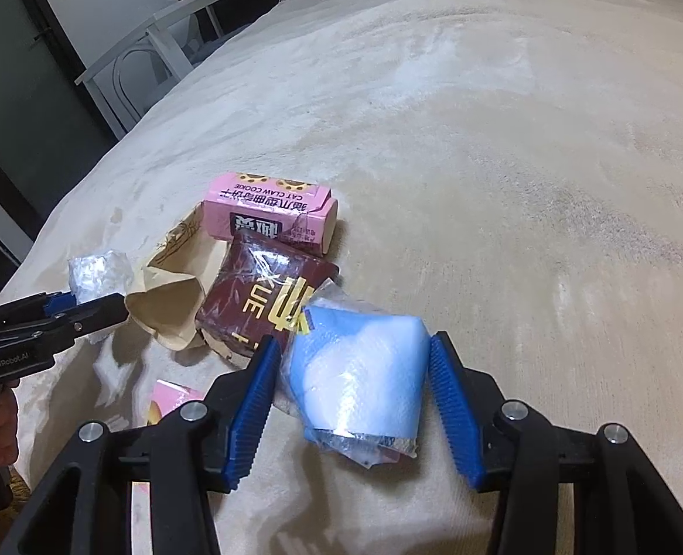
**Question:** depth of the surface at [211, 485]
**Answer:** About 6.6 cm

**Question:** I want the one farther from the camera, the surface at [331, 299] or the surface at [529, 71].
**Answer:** The surface at [529, 71]

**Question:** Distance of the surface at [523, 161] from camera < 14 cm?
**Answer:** No

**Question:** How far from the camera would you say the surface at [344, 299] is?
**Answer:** About 12.4 cm

